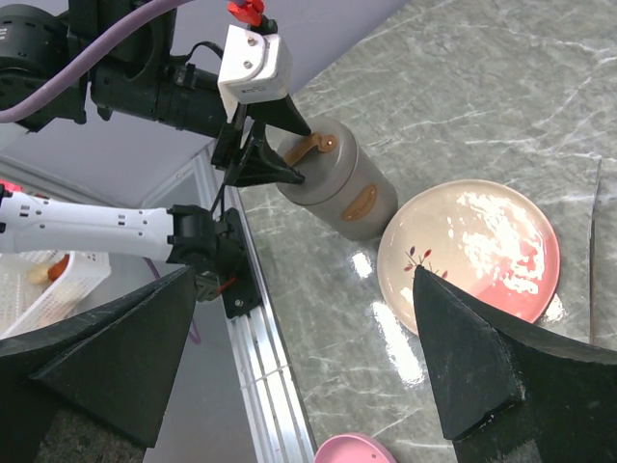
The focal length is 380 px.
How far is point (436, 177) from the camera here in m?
0.525

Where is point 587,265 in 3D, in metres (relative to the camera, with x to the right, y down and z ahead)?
(0.290, 0.039, 0.400)

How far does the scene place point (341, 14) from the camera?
0.674 metres

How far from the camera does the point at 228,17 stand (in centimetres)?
62.3

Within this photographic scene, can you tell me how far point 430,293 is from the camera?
0.126 metres

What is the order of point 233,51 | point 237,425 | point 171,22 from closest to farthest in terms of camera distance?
point 233,51
point 171,22
point 237,425

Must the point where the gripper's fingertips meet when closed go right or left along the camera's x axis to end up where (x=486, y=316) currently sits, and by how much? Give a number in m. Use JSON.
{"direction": "right", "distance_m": 0.048}

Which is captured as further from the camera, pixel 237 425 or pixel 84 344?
pixel 237 425

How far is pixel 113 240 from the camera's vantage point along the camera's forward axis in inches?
19.42

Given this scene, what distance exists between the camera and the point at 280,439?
0.511 metres

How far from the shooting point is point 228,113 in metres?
0.312

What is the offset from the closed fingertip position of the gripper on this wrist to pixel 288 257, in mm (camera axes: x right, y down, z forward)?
(-38, 26, 460)

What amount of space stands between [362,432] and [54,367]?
1.513 ft

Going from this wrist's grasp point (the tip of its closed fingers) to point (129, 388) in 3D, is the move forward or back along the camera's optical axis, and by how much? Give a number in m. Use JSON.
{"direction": "back", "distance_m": 0.051}

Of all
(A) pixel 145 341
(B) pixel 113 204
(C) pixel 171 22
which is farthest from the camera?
(B) pixel 113 204

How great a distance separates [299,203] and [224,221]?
0.986 feet

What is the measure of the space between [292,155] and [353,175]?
74 mm

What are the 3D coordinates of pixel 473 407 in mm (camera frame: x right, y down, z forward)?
(38, 43, 91)

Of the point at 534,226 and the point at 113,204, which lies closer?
the point at 534,226

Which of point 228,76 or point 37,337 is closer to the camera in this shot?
point 37,337

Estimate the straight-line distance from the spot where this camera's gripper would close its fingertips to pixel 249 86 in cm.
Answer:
18.3

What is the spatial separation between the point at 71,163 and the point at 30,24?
531 mm

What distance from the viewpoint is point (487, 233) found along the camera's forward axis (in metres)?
0.457

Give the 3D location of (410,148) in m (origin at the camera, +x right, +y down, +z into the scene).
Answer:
(0.140, -0.120, 0.562)

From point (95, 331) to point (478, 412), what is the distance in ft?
0.298

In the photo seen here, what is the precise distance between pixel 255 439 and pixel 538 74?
62.7 centimetres

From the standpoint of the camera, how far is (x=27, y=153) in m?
0.699
